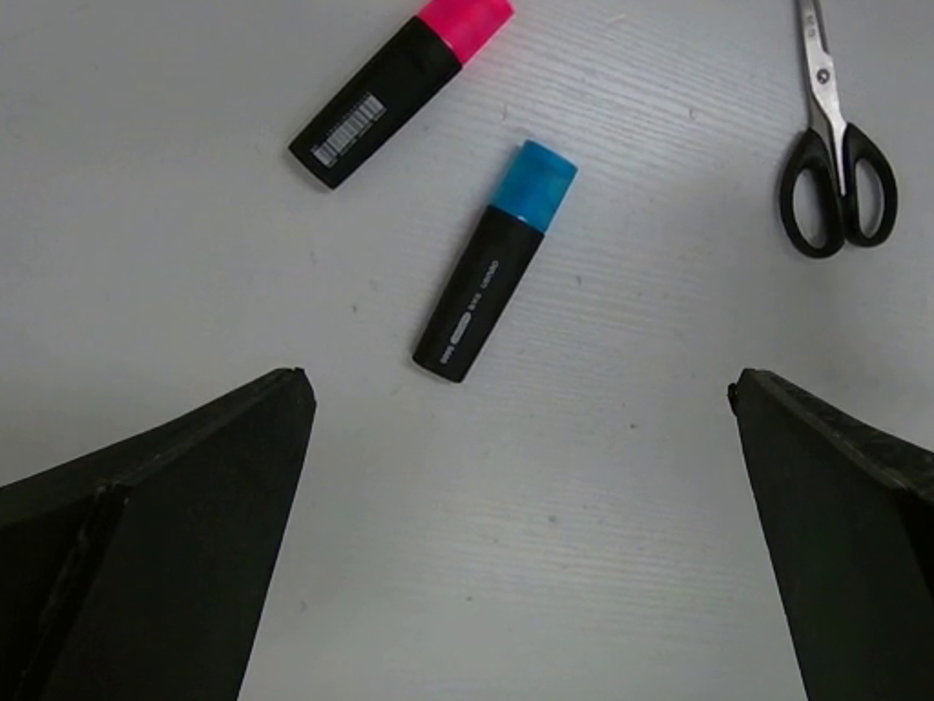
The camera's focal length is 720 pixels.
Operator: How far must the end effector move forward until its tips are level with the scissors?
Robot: About 194 millimetres along the axis.
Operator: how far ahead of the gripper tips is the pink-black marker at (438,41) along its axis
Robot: Roughly 175 millimetres.
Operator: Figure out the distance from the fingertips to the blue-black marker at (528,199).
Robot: It's 157 millimetres.
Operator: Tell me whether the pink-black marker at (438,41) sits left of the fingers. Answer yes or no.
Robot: Yes.
